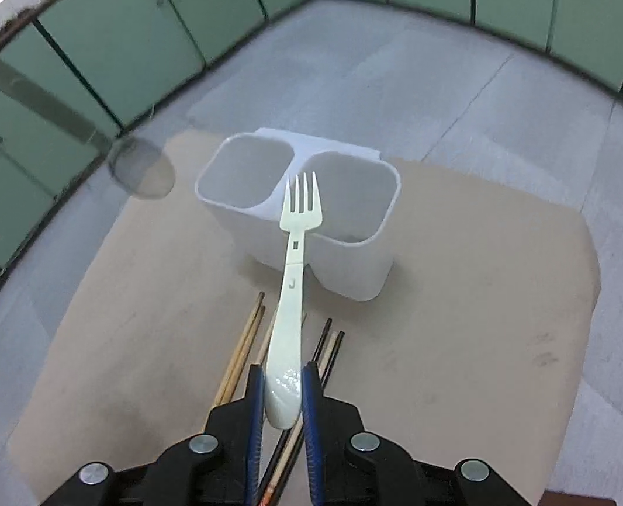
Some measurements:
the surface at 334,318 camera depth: 32.6 cm.
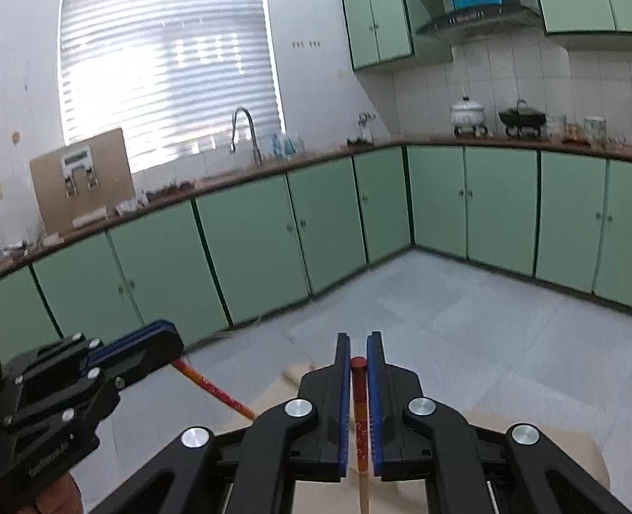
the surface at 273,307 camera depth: 183.3 cm.
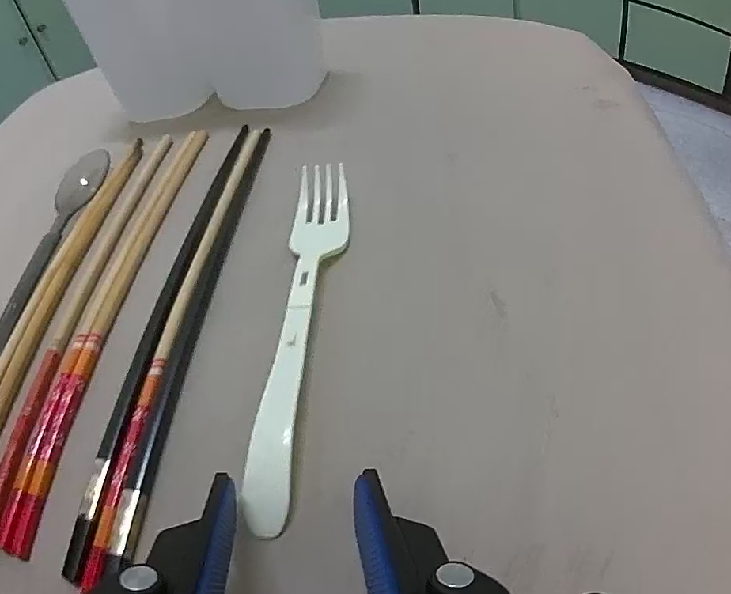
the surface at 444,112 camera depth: 24.7 cm.
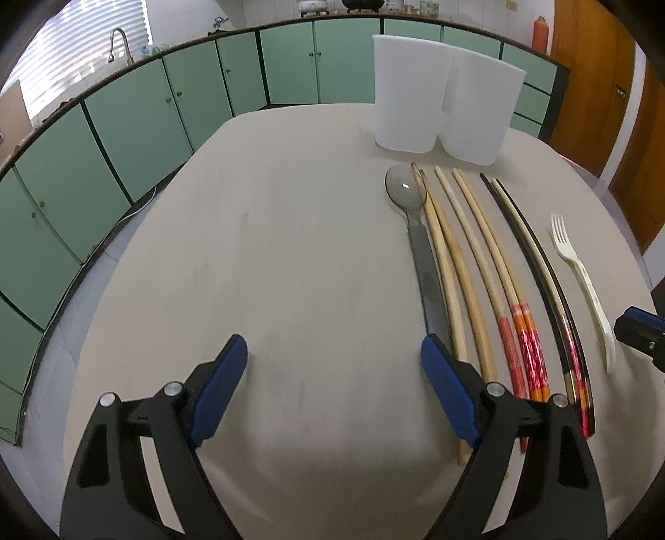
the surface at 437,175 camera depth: 21.1 cm.
